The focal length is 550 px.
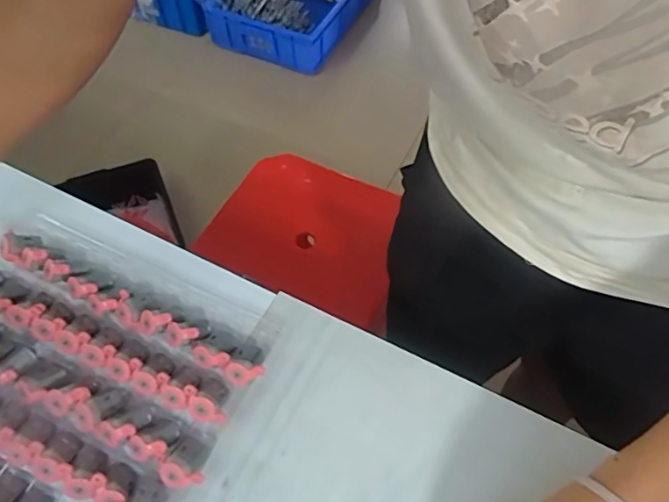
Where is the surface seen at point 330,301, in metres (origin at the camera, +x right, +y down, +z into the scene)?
(-0.004, 0.073, 0.805)

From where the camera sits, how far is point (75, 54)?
0.942ft

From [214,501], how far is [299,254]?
1.681ft

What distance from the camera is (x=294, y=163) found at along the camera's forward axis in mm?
933

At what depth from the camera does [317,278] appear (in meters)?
0.824

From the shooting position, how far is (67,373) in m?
0.388

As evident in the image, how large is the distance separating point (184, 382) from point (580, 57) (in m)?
0.307

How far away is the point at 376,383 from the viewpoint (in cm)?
40.4

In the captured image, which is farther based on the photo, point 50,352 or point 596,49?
point 50,352

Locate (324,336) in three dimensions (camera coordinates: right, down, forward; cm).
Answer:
(-0.7, 6.6, 42.5)

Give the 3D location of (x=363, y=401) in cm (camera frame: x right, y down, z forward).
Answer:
(2.1, 10.8, 39.6)

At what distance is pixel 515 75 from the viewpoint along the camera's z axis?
23.6 cm

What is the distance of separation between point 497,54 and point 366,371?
0.252 m

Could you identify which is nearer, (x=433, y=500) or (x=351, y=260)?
(x=433, y=500)

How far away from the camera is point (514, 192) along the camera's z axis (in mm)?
371

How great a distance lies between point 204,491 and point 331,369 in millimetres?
118

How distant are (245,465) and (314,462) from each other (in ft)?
0.152

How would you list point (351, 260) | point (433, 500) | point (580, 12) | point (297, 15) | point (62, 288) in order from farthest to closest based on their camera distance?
point (297, 15)
point (351, 260)
point (62, 288)
point (433, 500)
point (580, 12)

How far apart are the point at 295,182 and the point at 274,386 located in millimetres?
552

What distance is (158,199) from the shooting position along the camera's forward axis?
1.492 meters

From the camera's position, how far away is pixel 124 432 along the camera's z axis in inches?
13.90

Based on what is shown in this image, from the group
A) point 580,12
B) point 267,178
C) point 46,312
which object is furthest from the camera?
point 267,178
